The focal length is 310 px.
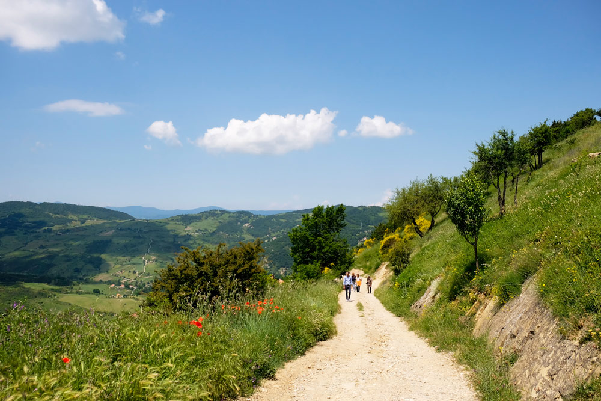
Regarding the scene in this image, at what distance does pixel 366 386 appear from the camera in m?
6.12

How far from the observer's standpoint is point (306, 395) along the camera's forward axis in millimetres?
5711

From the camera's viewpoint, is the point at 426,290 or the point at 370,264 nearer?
the point at 426,290

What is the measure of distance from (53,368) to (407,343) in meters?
9.22

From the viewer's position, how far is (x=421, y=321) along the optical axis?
38.7 ft

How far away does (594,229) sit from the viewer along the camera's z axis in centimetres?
666

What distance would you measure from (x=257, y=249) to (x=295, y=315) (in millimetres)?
4680

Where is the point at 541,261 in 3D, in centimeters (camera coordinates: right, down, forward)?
(560, 142, 722)

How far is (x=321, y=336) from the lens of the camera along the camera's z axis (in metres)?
9.70

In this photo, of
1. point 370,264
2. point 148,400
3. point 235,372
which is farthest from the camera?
point 370,264

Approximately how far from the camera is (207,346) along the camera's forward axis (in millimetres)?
5469

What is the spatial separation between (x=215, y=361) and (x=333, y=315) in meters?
9.08

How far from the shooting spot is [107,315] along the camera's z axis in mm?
5285

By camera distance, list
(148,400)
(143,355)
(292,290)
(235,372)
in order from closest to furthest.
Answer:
(148,400) → (143,355) → (235,372) → (292,290)

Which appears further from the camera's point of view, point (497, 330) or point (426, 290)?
point (426, 290)

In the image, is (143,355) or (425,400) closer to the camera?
(143,355)

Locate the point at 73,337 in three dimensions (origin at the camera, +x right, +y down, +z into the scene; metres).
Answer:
(-3.14, 1.89, 4.30)

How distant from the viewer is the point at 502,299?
8320 millimetres

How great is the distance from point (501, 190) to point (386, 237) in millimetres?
15622

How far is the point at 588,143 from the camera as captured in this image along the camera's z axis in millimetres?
25562

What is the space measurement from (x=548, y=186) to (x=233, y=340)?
18.3m

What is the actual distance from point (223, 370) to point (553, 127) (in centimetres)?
5046

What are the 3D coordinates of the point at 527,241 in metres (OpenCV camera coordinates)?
(6.91, 1.25, 9.48)
